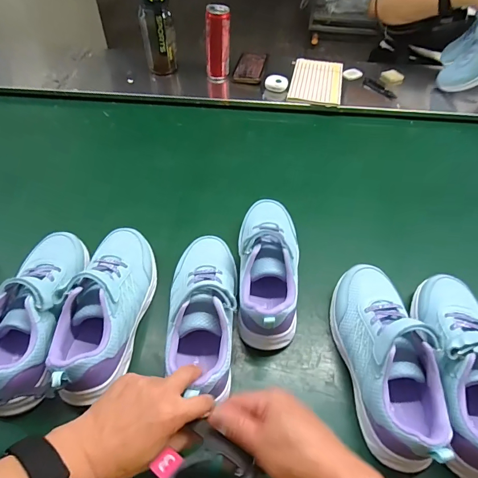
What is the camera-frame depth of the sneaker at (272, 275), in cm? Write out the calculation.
Edges: (269, 199), (269, 350)
Actual size parallel to the image plane ≈ 21.5 cm
Size in the image = 350 − 199 = 151 px
Focal length ≈ 350 px
Distance from the camera = focal length × actual size ÷ size in the image = 350 × 21.5 ÷ 151 = 49.8 cm
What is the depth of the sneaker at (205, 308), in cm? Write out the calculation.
Edges: (207, 235), (196, 393)
Actual size parallel to the image plane ≈ 20.0 cm
Size in the image = √((207 − 196)² + (393 − 235)²) = 158 px
Distance from the camera = focal length × actual size ÷ size in the image = 350 × 20.0 ÷ 158 = 44.3 cm
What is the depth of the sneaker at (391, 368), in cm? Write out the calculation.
Edges: (361, 263), (424, 469)
Actual size parallel to the image plane ≈ 25.6 cm
Size in the image = √((424 − 361)² + (469 − 263)²) = 215 px
Distance from the camera = focal length × actual size ÷ size in the image = 350 × 25.6 ÷ 215 = 41.7 cm
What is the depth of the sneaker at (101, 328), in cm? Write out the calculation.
Edges: (134, 229), (71, 405)
Actual size parallel to the image plane ≈ 23.9 cm
Size in the image = √((134 − 71)² + (405 − 229)²) = 187 px
Distance from the camera = focal length × actual size ÷ size in the image = 350 × 23.9 ÷ 187 = 44.7 cm
